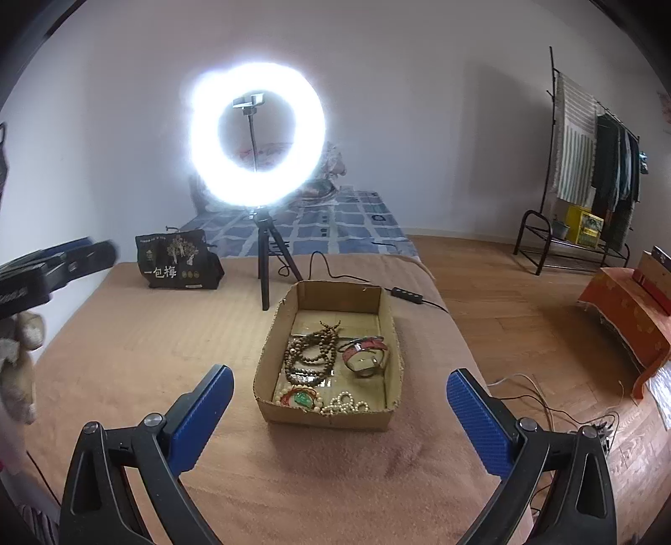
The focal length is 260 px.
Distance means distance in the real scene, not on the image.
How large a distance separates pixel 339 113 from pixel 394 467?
173.8 cm

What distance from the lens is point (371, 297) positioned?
475 mm

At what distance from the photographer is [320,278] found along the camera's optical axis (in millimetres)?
612

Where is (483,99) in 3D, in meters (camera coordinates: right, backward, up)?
(1.023, -1.217, 1.349)

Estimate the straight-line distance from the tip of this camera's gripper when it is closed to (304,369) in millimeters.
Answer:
264

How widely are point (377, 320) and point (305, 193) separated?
0.934 m

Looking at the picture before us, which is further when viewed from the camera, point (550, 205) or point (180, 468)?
point (550, 205)

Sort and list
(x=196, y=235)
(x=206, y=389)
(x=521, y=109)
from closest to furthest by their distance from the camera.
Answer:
(x=206, y=389) < (x=196, y=235) < (x=521, y=109)

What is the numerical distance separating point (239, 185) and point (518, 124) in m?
2.051

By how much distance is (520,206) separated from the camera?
64.25 inches

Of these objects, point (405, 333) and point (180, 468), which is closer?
point (180, 468)

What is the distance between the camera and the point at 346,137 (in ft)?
4.757

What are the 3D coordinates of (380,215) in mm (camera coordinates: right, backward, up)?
(196, -1140, 347)

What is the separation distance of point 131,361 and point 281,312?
31.4cm

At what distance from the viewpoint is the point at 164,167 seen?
843 millimetres

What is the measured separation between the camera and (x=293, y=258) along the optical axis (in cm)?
69.6

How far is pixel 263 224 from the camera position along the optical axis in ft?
1.592

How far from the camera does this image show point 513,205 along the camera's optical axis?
1631 millimetres

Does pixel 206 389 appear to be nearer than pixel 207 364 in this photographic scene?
Yes

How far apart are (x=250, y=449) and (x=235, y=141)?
167.9 centimetres

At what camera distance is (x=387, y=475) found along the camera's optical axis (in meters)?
0.239

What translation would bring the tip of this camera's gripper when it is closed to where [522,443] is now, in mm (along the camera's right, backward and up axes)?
(56, 75, -11)

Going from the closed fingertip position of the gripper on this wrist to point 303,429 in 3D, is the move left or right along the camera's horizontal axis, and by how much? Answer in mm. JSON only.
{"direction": "left", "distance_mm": 45}

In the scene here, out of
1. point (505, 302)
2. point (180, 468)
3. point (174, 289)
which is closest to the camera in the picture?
point (180, 468)

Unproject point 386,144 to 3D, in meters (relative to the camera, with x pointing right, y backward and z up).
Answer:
(0.316, -1.477, 0.960)

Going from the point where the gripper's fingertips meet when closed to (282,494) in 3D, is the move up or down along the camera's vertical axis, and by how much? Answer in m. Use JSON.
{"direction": "down", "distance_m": 0.189}

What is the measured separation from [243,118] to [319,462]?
1752 millimetres
